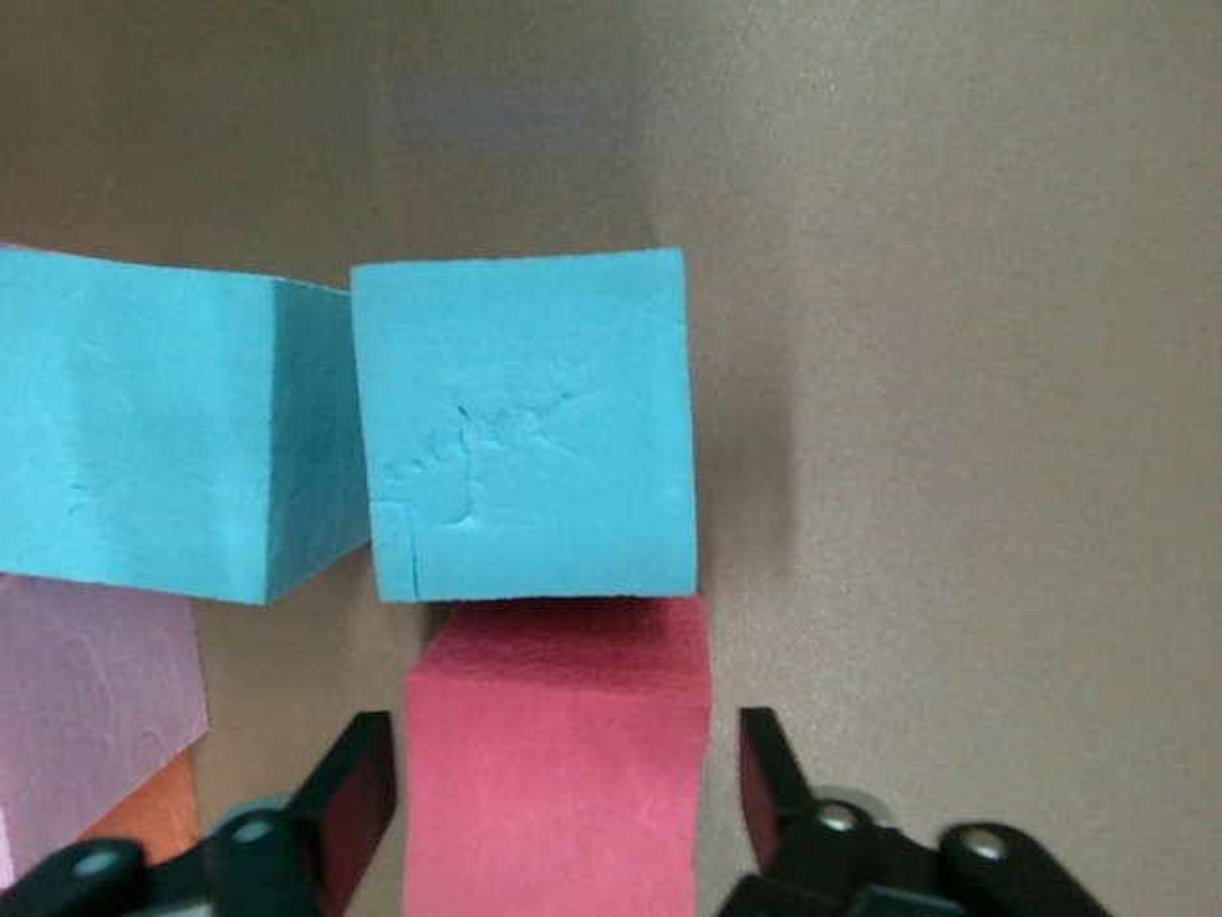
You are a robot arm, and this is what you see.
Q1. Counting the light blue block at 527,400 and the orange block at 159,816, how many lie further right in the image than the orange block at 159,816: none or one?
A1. One.

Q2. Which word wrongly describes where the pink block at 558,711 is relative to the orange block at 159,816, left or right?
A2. Left.

